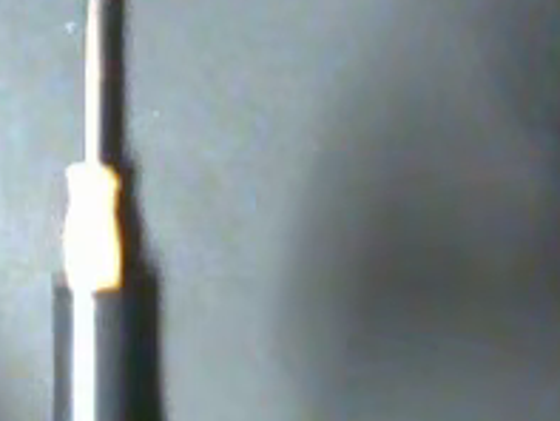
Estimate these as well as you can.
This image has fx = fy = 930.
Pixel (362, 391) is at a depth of 21.8 cm.
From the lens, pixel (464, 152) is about 21.9 cm away.
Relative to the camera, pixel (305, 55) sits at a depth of 21.2 cm.
